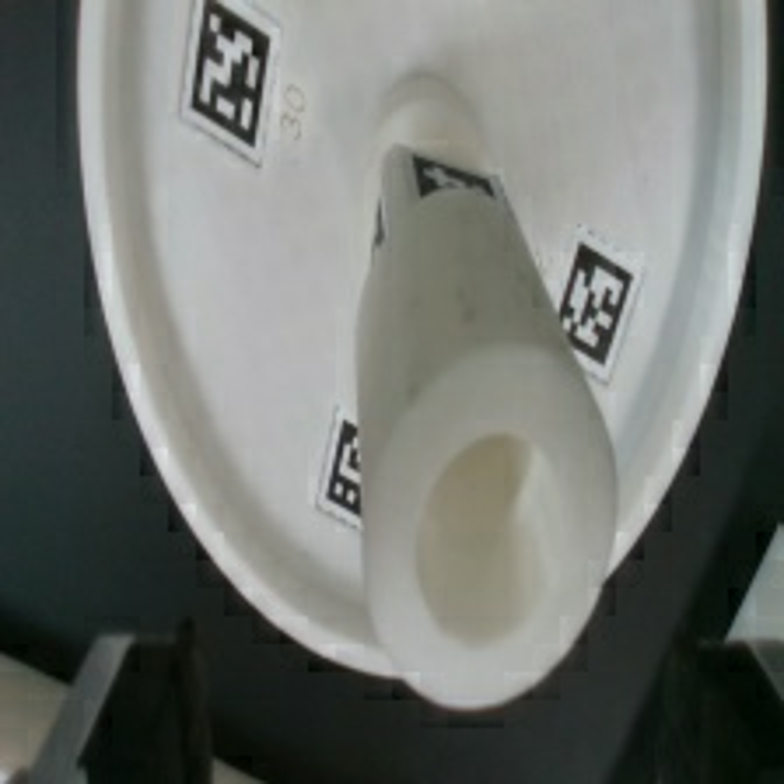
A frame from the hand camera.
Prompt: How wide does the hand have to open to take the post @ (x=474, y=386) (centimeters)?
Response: 3.9 cm.

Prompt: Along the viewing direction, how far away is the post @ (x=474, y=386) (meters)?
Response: 0.084 m.

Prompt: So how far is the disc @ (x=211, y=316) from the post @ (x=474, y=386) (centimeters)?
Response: 12.9 cm.

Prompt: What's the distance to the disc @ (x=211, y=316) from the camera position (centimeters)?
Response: 18.9 cm.

